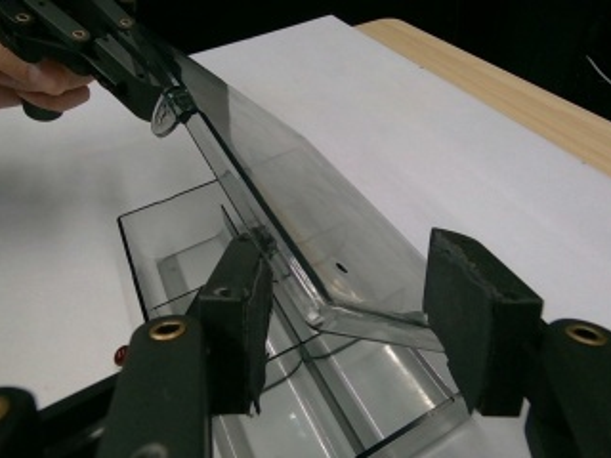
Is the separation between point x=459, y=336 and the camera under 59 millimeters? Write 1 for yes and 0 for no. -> 0
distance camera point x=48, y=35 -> As far as I can tell, point x=48, y=35 is 191 millimeters from the camera.
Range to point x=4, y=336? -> The distance from the camera to point x=4, y=336 is 251 millimeters.
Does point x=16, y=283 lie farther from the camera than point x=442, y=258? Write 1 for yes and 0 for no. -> 1
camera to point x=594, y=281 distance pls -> From the viewpoint of this photo, point x=594, y=281 is 235 millimeters away.
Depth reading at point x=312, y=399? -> The range from the camera to point x=312, y=399 is 203 millimeters.
